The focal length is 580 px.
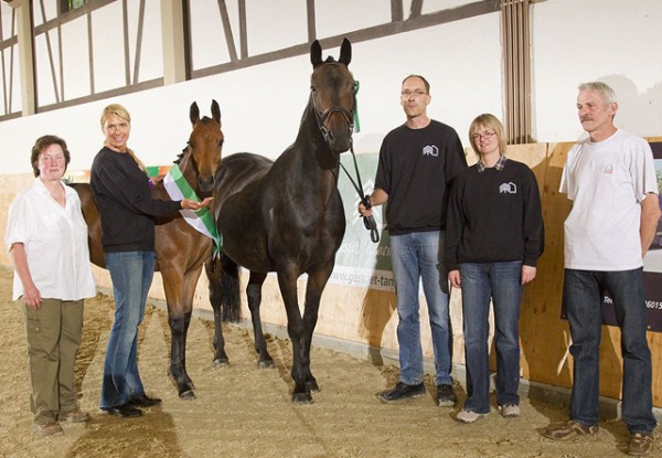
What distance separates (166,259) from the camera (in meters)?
3.78

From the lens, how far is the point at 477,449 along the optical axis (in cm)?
294

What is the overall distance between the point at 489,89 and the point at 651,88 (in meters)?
1.11

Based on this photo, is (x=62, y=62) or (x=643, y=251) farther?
(x=62, y=62)

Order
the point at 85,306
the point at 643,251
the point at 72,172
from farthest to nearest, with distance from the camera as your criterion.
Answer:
the point at 72,172 → the point at 85,306 → the point at 643,251

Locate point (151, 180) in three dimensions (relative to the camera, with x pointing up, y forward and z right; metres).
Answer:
(0.34, 4.04, -1.25)

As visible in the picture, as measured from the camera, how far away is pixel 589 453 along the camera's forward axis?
284 cm

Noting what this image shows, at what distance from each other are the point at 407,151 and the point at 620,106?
127cm

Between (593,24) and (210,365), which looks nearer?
(593,24)

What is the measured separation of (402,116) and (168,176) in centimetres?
203

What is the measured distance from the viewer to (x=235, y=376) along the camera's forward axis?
4371 millimetres

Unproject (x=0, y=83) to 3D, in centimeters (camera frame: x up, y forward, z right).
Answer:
(315, 1255, -714)

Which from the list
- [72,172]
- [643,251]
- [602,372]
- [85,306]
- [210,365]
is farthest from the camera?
[72,172]

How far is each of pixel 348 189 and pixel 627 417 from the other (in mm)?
2944

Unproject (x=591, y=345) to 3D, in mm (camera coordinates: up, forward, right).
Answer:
(-588, 2920, 1312)

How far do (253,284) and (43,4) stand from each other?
28.7ft

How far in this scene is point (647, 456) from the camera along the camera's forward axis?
277 cm

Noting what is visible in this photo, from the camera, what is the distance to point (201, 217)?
385 cm

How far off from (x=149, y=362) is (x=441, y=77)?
327 cm

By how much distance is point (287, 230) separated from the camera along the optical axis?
3.68 meters

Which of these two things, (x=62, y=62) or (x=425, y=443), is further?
(x=62, y=62)

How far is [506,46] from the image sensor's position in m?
3.95

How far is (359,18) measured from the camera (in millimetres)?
5160
